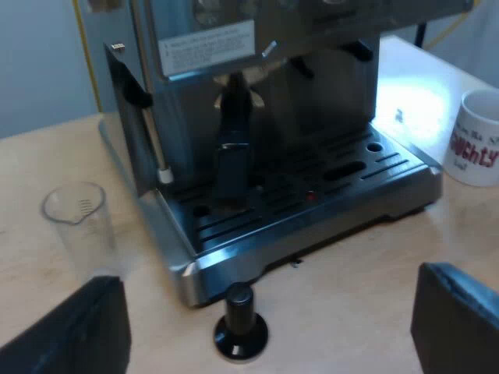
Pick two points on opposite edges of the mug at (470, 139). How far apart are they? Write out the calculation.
Physical size ≈ 11.3 cm
Edges: (470, 91), (470, 185)
Apparent size = 185 − 91 = 94 px
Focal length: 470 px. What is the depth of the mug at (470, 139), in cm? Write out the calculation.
Distance = focal length × physical size / apparent size = 470 × 11.3 / 94 = 56.5 cm
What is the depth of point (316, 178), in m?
0.52
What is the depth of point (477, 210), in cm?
55.7
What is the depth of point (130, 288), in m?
0.48
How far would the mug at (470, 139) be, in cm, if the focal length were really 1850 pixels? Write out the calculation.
Distance = focal length × physical size / apparent size = 1850 × 11.3 / 94 = 222.4 cm
